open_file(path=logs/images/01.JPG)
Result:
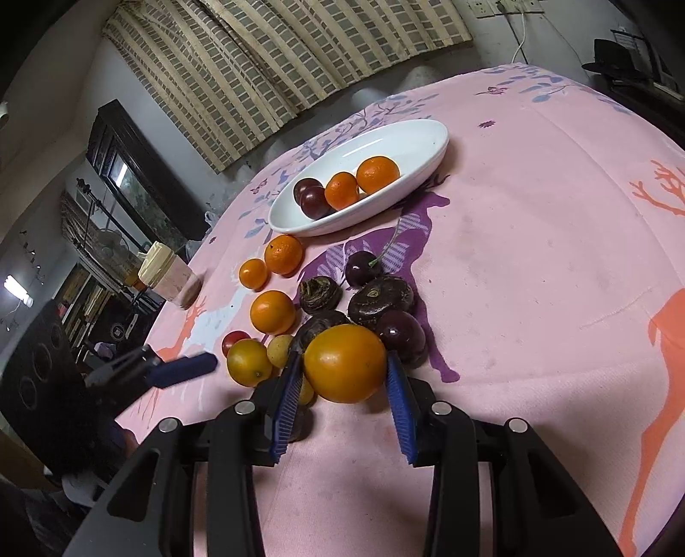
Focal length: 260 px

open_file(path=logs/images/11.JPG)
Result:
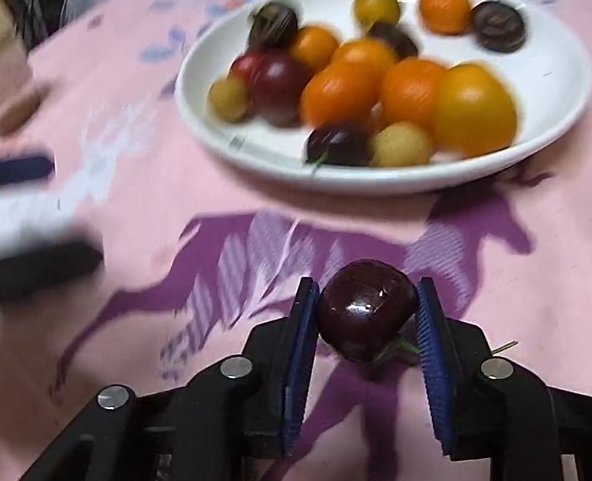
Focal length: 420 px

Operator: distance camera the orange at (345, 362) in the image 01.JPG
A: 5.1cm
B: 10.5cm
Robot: B: 10.5cm
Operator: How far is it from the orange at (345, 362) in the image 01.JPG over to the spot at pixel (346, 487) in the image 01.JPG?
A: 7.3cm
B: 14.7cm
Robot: A: 7.3cm
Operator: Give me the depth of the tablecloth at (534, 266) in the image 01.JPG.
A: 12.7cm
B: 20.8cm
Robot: A: 12.7cm
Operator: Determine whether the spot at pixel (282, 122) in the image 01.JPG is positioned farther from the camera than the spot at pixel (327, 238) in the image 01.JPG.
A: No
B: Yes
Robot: B: Yes
